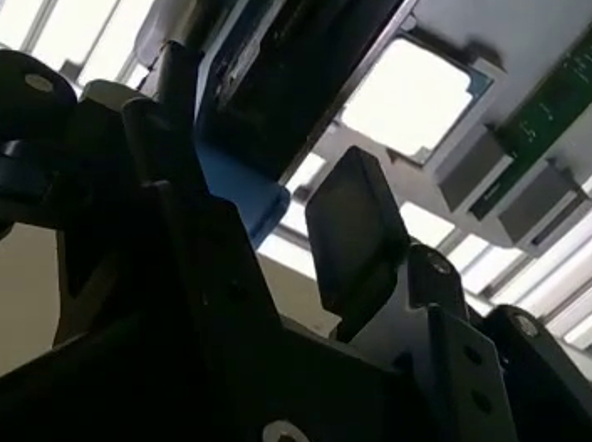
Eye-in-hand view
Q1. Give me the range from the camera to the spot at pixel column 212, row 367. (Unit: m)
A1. 0.071 metres.

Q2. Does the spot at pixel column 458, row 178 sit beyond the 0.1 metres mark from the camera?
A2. Yes.

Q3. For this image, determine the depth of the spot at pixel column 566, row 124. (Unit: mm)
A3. 260 millimetres.

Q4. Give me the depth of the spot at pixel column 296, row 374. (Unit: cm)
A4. 7.7 centimetres.

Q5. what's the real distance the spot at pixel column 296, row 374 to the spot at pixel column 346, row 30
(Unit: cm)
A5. 5.7 centimetres.

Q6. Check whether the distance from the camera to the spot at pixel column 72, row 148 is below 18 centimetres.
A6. Yes.

